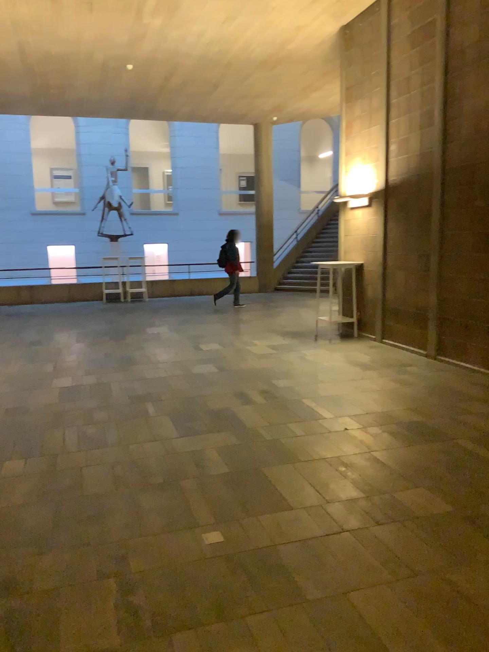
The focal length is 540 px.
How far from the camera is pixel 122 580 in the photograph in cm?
247

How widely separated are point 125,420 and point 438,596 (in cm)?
297

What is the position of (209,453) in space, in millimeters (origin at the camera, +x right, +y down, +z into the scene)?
(-251, 975, 3912)

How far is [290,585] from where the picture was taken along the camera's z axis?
2.40 metres

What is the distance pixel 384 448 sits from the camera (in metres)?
3.92

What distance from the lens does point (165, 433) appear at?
14.2ft

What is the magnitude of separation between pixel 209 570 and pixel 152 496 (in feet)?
2.74

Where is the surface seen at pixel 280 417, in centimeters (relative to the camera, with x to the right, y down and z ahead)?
(32, 85, 466)

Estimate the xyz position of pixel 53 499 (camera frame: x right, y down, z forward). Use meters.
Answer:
(-1.14, 1.09, 3.25)

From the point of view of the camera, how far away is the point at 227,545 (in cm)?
273

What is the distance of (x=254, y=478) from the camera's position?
3.48 m

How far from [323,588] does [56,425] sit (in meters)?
2.86

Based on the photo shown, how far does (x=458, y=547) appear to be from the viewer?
2.65 m

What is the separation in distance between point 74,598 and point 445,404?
3.57 metres

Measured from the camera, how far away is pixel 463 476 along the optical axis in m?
3.42

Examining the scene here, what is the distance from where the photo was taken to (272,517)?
9.85 feet
